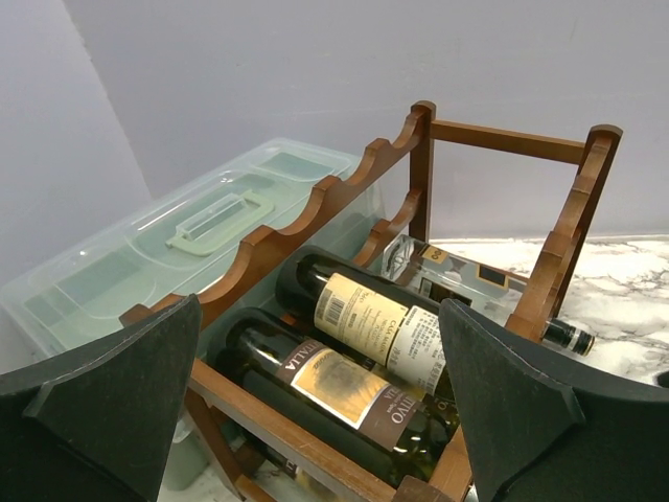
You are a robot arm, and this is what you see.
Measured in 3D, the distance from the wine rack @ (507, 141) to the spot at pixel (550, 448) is 46.4 centimeters.
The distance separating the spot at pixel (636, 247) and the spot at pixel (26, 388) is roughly 80.7 centimeters.
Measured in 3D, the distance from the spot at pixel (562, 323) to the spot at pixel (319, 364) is 34.9 centimeters.
